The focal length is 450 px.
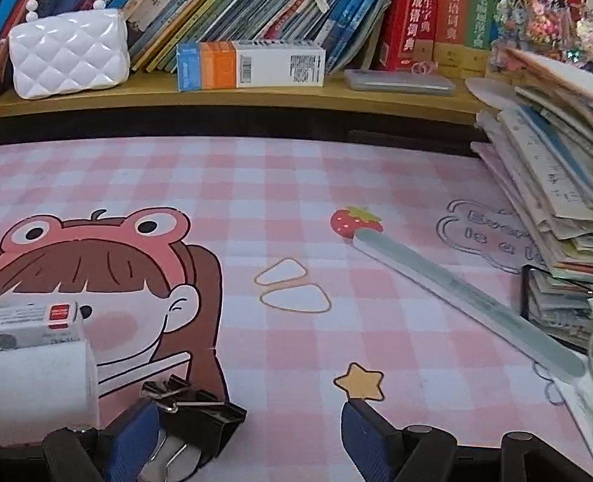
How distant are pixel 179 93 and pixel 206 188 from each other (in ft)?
0.442

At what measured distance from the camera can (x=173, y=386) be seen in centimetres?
20.7

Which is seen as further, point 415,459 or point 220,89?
point 220,89

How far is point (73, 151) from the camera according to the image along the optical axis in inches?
16.00

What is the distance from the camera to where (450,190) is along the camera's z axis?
38.7 centimetres

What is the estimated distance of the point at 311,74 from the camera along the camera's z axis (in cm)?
44.7

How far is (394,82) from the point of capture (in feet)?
1.506

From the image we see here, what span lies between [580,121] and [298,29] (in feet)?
1.008

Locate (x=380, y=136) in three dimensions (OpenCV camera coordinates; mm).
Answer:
(90, -111, 474)

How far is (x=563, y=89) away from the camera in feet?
0.945

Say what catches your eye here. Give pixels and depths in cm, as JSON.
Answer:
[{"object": "table", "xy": [264, 185], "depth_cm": 36.6}, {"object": "shelf", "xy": [203, 95], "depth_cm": 43.2}]

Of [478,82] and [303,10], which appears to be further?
[478,82]

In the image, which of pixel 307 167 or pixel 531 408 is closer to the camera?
pixel 531 408

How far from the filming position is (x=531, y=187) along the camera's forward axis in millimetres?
316

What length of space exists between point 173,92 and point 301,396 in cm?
33.4

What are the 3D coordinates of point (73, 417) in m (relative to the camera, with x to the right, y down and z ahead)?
(-0.092, 0.072, 0.164)

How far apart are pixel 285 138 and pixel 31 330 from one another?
33.0cm

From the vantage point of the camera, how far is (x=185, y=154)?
403mm
